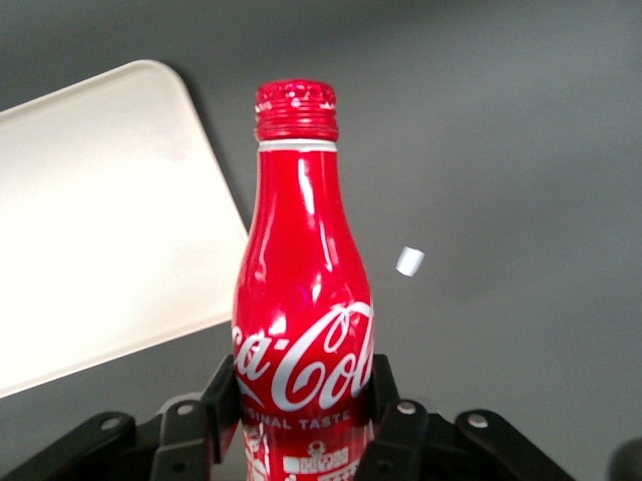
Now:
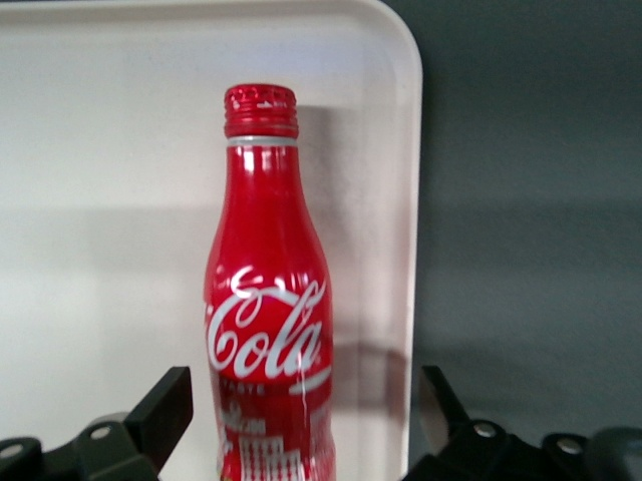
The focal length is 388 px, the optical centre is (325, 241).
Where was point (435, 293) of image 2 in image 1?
[234, 178]
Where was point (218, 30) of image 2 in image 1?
[81, 92]
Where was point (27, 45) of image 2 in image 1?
out of view
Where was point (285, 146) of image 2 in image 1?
moved
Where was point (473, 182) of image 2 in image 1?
[228, 121]
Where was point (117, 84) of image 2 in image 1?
[45, 134]
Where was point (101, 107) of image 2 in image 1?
[42, 148]
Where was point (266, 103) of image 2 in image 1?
moved
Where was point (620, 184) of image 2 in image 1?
hidden
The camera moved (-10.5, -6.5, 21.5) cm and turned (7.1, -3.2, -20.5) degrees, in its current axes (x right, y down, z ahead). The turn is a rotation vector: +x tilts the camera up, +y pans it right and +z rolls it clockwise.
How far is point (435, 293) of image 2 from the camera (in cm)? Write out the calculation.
In image 1: (234, 178)
Lens distortion: small
Without the rotation = (234, 178) rotated by (-7.1, 3.2, 20.5) degrees = (276, 203)
Parallax in x = 276 − 435 = -159 px
Pixels from centre = 276 − 325 = -49 px
Depth = (focal length × move right − pixels from centre × move ahead) / parallax = (388 × (-10.5) − (-49) × 21.5) / (-159) = (-4074 − (-1053.5)) / (-159) = -3020.5 / (-159) = 19.0 cm
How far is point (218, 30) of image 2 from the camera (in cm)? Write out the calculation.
In image 1: (81, 92)
Lens distortion: small
Without the rotation = (81, 92) rotated by (-7.1, 3.2, 20.5) degrees = (174, 82)
Parallax in y = 82 − 30 = 52 px
Pixels from centre = 82 − 241 = -159 px
Depth = (focal length × move down − pixels from centre × move ahead) / parallax = (388 × (-6.5) − (-159) × 21.5) / 52 = (-2522 − (-3418.5)) / 52 = 896.5 / 52 = 17.2 cm
